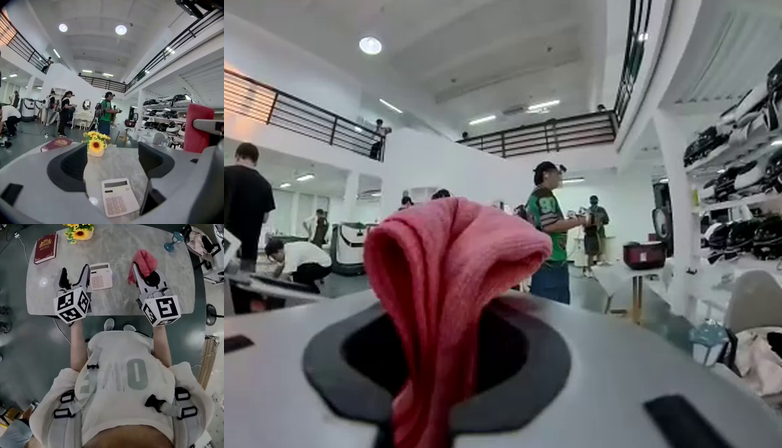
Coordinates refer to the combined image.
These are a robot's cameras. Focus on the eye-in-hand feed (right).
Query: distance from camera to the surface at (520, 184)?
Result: 12.3 feet
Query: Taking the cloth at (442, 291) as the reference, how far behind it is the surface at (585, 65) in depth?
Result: 15.4 feet
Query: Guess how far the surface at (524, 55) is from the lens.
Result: 14.7 feet
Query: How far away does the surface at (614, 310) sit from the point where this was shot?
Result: 6.6 feet
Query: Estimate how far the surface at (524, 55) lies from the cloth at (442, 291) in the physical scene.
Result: 20.6 feet
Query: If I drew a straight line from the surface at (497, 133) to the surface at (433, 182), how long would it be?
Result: 7.9 feet
